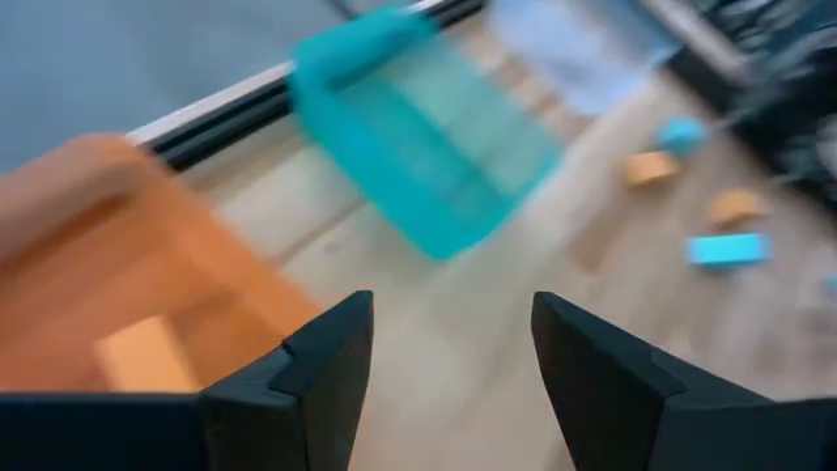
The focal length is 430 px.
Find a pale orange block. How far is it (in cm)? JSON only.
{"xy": [140, 355], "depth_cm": 21.0}
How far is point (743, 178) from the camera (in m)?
0.524
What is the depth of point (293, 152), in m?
0.324
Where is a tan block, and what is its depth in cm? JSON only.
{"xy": [736, 207], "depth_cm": 44.9}
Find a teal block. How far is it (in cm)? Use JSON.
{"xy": [684, 135], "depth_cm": 46.8}
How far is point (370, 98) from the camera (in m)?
0.368
